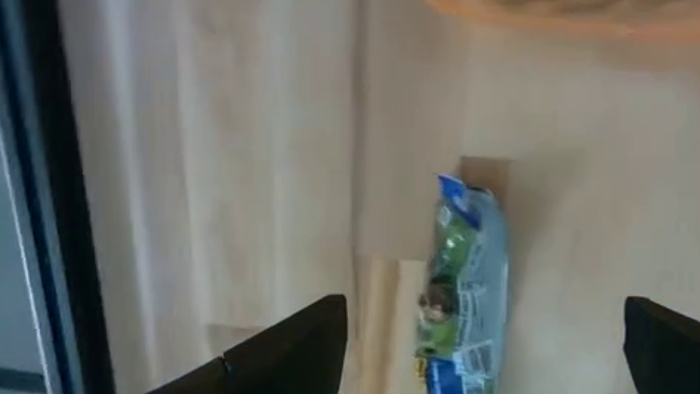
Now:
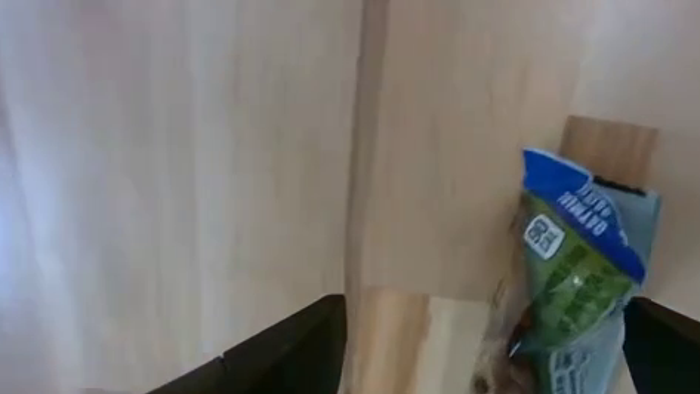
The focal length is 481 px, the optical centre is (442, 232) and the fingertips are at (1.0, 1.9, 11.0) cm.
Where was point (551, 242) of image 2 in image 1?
[447, 219]
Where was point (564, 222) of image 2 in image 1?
[452, 208]
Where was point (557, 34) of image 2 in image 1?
[450, 114]
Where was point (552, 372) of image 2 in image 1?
[459, 291]
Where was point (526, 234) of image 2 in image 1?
[439, 217]
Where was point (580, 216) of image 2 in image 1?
[459, 205]
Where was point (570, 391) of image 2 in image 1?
[470, 302]
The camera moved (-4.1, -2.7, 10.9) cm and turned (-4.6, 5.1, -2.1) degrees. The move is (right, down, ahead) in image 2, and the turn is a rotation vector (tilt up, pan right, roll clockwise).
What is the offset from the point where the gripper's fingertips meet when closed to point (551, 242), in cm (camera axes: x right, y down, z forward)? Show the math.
In image 1: (447, 219)
Lens distortion: small
With the camera's turn undone = (447, 219) rotated by (4.6, -5.1, 2.1) degrees = (405, 179)
Disparity in x = 405 − 551 = -146 px
Pixels from centre = 405 − 442 = -37 px
Depth = (focal length × move right − pixels from centre × move ahead) / disparity = (481 × (-4.1) − (-37) × 10.9) / (-146) = (-1972.1 − (-403.3)) / (-146) = -1568.8 / (-146) = 10.7 cm
Right of the camera = (x − centre x) × depth / focal length = (551 − 442) × 10.7 / 481 = 2.4 cm
Down from the camera = (y − centre y) × depth / focal length = (242 − 232) × 10.7 / 481 = 0.2 cm
Offset = (right, down, depth) − fingertips = (2.4, 0.2, 10.7) − (1.0, 1.9, 11.0) = (1.4, -1.7, -0.3) cm
Would the fingertips close on that exact spot? maybe
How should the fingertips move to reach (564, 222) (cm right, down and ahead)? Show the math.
In image 1: (452, 208)
Lens distortion: small
With the camera's turn undone = (452, 208) rotated by (4.6, -5.1, 2.1) degrees = (411, 169)
Disparity in x = 411 − 564 = -153 px
Pixels from centre = 411 − 442 = -31 px
Depth = (focal length × move right − pixels from centre × move ahead) / disparity = (481 × (-4.1) − (-31) × 10.9) / (-153) = (-1972.1 − (-337.9)) / (-153) = -1634.2 / (-153) = 10.7 cm
Right of the camera = (x − centre x) × depth / focal length = (564 − 442) × 10.7 / 481 = 2.7 cm
Down from the camera = (y − centre y) × depth / focal length = (222 − 232) × 10.7 / 481 = -0.2 cm
Offset = (right, down, depth) − fingertips = (2.7, -0.2, 10.7) − (1.0, 1.9, 11.0) = (1.7, -2.1, -0.3) cm
Would the fingertips close on that exact spot? no
